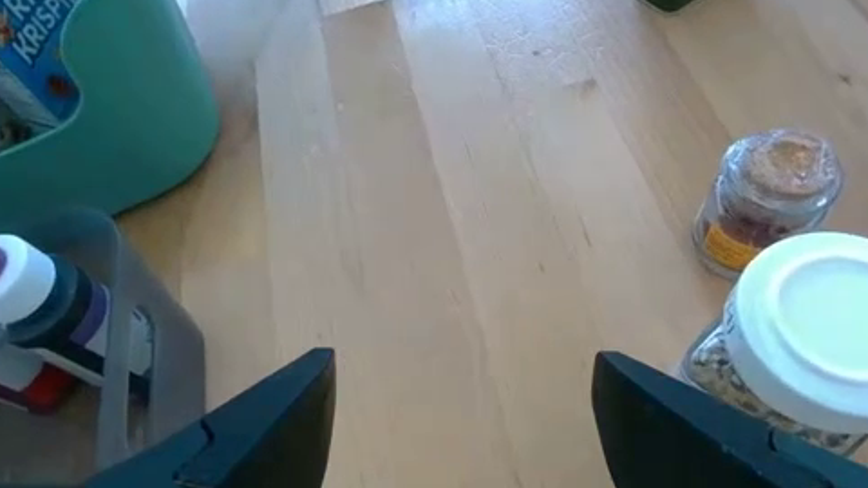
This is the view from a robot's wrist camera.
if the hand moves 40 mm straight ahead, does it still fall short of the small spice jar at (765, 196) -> Yes.
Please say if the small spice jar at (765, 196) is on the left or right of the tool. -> right
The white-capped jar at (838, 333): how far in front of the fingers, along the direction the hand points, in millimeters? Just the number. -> 18
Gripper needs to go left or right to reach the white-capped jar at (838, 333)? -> right
